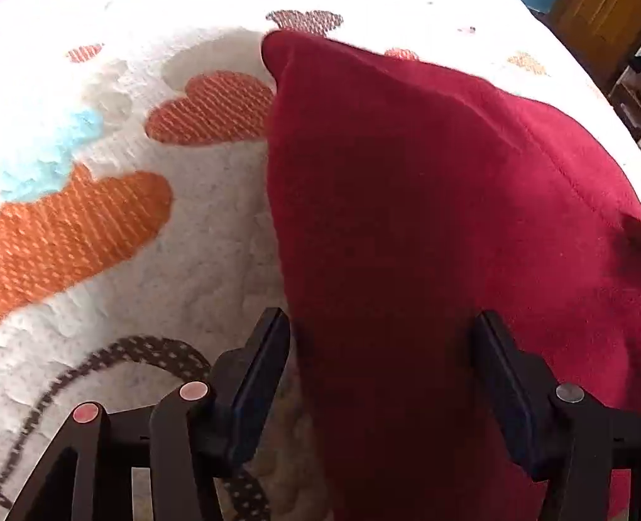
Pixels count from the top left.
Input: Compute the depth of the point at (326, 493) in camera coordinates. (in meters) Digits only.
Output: 0.133
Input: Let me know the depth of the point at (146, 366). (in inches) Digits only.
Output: 5.7
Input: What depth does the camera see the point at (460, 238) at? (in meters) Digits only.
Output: 0.132
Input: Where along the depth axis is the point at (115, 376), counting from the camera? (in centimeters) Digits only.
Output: 14.1
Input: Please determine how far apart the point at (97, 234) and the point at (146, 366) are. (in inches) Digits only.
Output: 2.9
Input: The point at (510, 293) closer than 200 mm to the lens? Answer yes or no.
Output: Yes.
